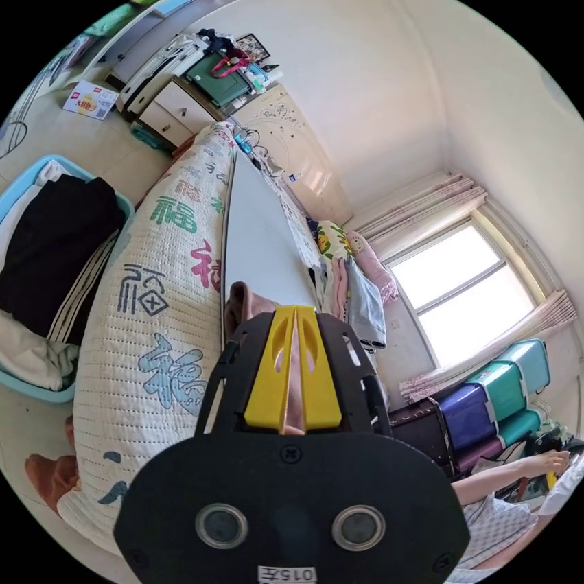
the brown hoodie at (247,304) further than 20 centimetres from cam
[A] No [B] Yes
Answer:
[B] Yes
Depth comparison between the grey-white board at (257,241) and the surface at (165,396): which is farther?
[A] the grey-white board at (257,241) [B] the surface at (165,396)
Answer:
[A] the grey-white board at (257,241)
Please report the distance between the lens and the surface at (436,311).
[A] 107.6 centimetres [B] 183.7 centimetres [C] 63.1 centimetres
Answer:
[B] 183.7 centimetres
